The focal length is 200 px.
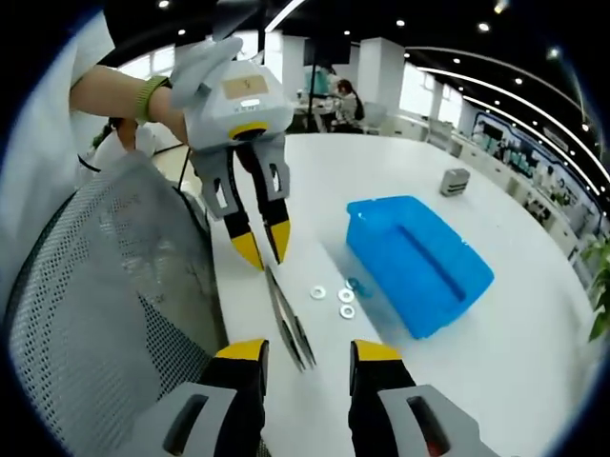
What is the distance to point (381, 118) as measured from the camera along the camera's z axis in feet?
6.75

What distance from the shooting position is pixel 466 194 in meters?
0.43

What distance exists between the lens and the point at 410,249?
247 millimetres

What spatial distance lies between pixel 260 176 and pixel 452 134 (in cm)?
307.9

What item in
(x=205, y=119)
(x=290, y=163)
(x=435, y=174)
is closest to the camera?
(x=205, y=119)

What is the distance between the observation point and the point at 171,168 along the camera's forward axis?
2.42 meters

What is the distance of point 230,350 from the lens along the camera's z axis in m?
0.08

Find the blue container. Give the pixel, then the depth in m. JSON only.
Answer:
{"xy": [419, 257], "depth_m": 0.237}

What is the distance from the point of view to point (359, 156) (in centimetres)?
52.3

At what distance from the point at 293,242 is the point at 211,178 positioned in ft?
0.43

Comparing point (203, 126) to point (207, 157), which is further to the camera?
point (207, 157)

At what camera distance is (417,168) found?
51.9 centimetres

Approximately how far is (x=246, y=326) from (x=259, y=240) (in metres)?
0.11

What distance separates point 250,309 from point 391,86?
4494mm

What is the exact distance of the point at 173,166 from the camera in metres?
2.49

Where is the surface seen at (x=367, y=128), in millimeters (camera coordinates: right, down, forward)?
(729, -1426, 2069)

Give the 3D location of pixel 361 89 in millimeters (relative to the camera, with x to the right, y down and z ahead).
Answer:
(1117, -3197, 3118)

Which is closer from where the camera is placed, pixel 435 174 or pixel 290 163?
pixel 290 163
